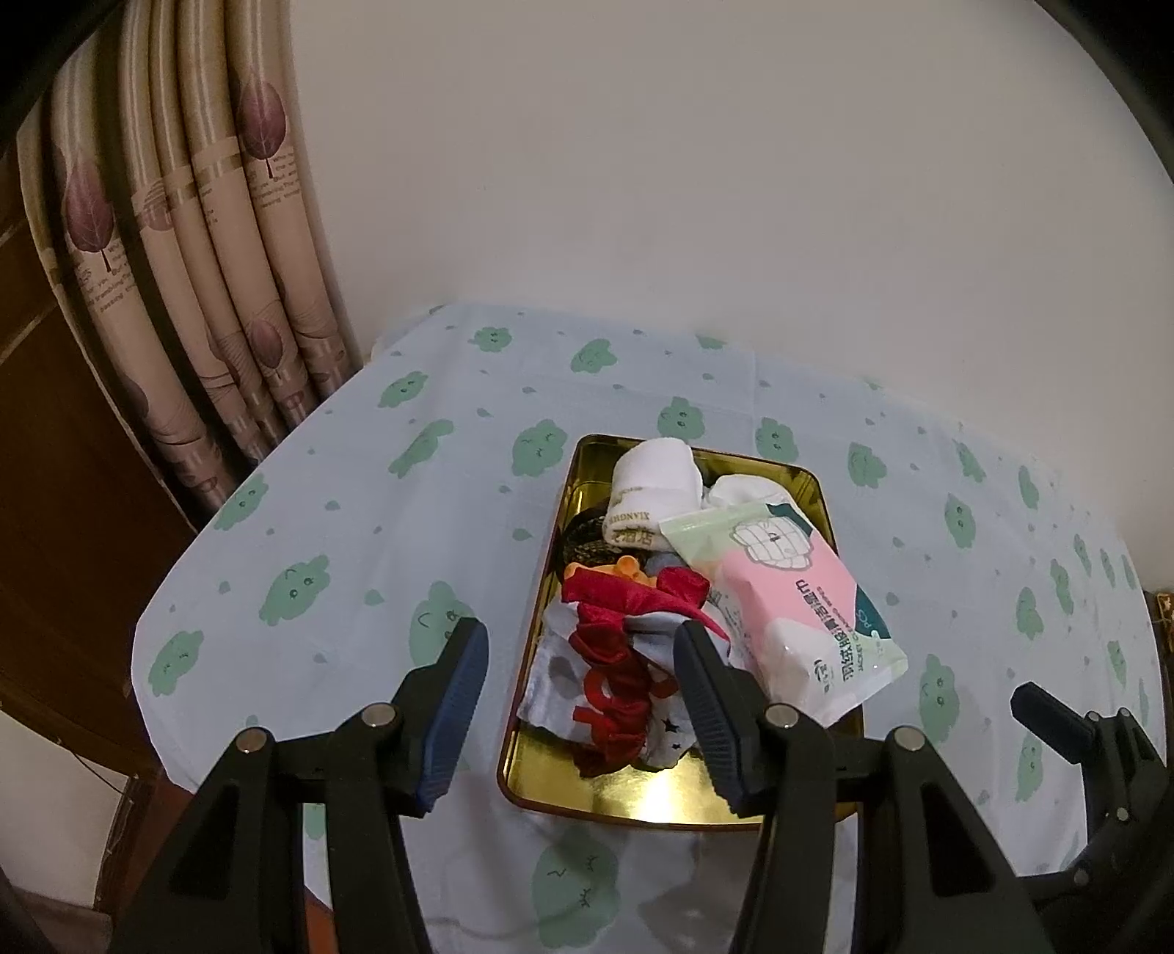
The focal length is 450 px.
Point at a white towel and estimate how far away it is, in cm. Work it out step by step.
Position in the image: (654, 478)
Opposite edges: (612, 487), (701, 498)
Size in the image = √((701 − 612)² + (498 − 487)²) = 90 px
Physical size ≈ 5.4 cm
Depth = focal length × physical size ÷ size in the image = 450 × 5.4 ÷ 90 = 27.0 cm
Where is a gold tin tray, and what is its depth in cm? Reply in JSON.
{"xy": [536, 766], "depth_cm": 20.8}
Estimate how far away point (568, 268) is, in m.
0.50
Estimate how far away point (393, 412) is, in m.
0.41
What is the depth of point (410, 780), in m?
0.06
